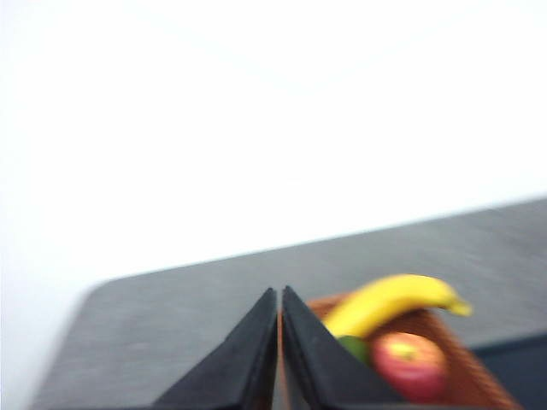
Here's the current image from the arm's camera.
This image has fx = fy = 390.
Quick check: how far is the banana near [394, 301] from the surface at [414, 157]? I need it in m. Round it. About 0.41m.
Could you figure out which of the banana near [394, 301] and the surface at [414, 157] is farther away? The surface at [414, 157].
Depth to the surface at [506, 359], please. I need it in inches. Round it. About 18in.
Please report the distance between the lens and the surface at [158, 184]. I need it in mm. About 702mm.
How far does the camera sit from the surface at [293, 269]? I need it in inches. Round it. About 28in.
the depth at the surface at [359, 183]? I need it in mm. About 777mm.
